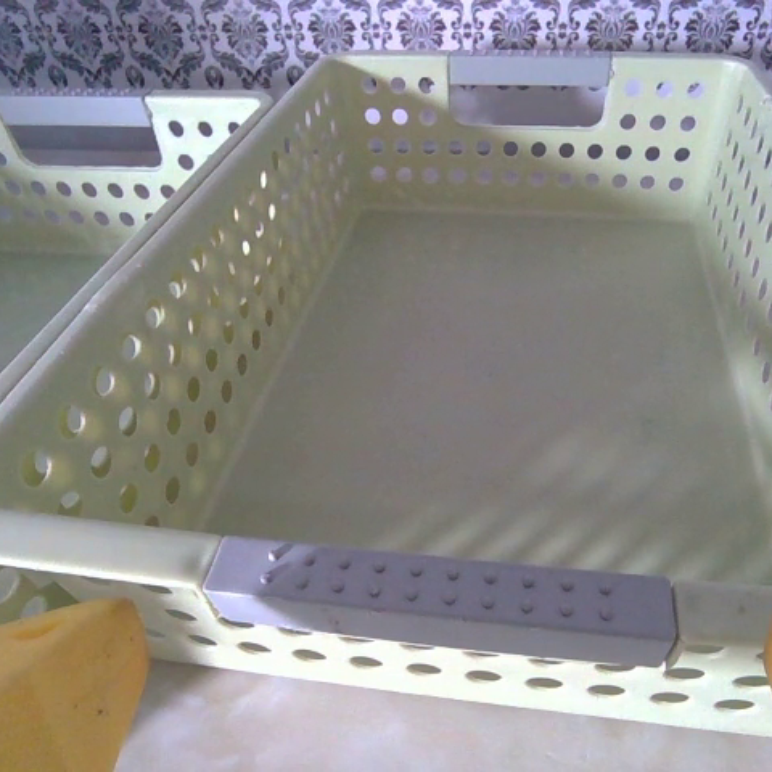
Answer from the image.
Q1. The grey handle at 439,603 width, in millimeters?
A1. Looks like 15 millimeters.

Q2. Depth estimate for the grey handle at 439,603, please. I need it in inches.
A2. Looks like 4.1 inches.

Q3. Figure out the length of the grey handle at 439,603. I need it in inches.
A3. Maybe 3.1 inches.

